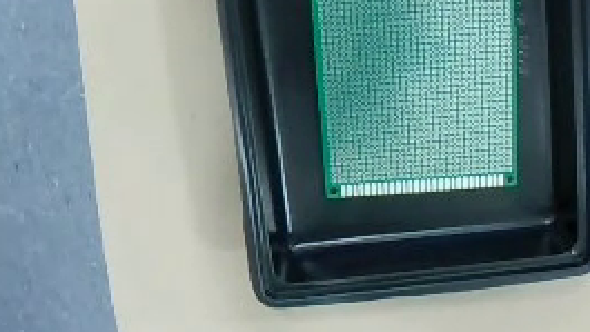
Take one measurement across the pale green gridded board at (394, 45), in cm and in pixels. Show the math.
True size ≈ 7.9 cm
Opposite edges: (315, 50), (515, 38)
Apparent size = √((515 - 315)² + (50 - 38)²) = 200 px
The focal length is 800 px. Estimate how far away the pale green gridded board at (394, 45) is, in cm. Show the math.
Distance from the camera = focal length · true size / apparent size = 800 · 7.9 / 200 = 31.6 cm
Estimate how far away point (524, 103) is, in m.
0.317
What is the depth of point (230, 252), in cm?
34.4
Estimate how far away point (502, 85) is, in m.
0.315
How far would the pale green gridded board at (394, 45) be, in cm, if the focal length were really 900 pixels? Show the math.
Distance from the camera = focal length · true size / apparent size = 900 · 7.9 / 200 = 35.5 cm
